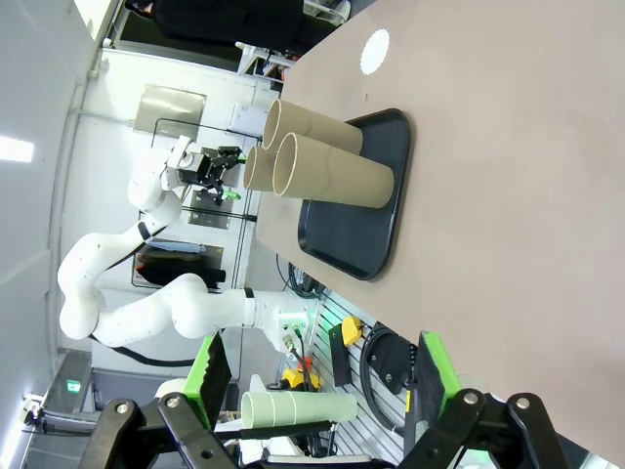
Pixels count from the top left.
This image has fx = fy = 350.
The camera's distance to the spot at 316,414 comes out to 0.69 m.
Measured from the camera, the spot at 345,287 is 0.59 m away.
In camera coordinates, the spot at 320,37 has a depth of 2.24 m.
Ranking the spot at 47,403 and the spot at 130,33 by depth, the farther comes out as the spot at 130,33.
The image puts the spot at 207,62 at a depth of 3.93 m.
